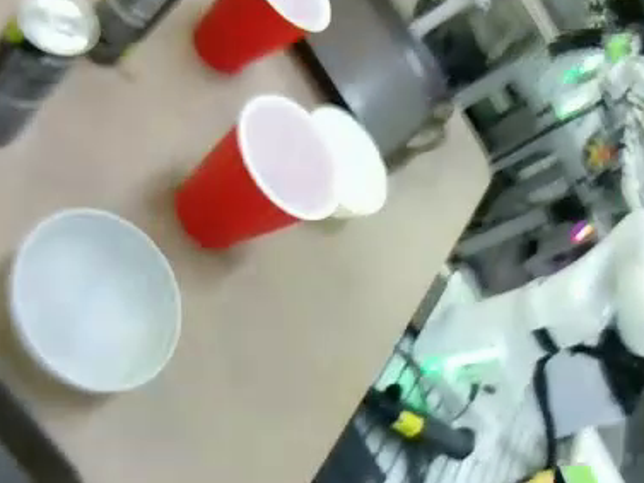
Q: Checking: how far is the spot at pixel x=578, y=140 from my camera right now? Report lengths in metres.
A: 2.078 metres
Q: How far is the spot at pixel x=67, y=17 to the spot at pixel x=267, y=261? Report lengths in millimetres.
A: 266 millimetres
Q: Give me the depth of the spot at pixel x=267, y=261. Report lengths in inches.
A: 20.1 inches
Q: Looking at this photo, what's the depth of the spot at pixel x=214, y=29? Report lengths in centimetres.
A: 48.3 centimetres
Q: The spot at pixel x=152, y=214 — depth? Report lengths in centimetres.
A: 43.3 centimetres
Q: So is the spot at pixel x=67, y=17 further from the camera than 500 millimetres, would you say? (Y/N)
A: N
